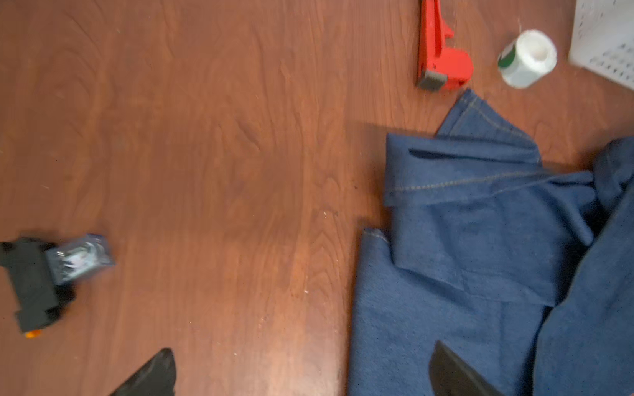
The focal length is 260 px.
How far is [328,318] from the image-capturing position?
24.7 cm

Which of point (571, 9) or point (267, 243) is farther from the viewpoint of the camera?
point (571, 9)

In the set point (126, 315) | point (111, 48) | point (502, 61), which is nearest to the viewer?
point (126, 315)

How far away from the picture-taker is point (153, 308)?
21.9cm

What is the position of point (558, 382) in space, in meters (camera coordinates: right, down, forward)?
(0.247, 0.176, 0.268)

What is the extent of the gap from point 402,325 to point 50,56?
0.428 m

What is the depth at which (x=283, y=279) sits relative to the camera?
24.5 cm

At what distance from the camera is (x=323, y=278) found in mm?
254

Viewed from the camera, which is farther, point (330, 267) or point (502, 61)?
point (502, 61)

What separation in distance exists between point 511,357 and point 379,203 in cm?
20.1

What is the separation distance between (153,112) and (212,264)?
0.156m

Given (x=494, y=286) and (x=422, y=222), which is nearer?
(x=422, y=222)

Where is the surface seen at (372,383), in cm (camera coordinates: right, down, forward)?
(4.9, 15.4, 22.4)

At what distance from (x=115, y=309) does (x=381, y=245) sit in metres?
0.246

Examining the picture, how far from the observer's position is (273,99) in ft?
0.932

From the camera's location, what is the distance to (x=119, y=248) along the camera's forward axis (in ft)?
0.735

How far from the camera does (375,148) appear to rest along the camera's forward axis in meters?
0.295

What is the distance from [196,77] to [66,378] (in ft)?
0.921

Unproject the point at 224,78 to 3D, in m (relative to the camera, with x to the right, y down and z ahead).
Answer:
(-0.100, -0.119, 0.279)

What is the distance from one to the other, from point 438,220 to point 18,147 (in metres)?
0.403

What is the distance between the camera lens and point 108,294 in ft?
0.705

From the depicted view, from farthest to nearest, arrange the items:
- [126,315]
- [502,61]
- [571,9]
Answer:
[571,9] → [502,61] → [126,315]

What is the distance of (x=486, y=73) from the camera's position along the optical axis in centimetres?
34.8
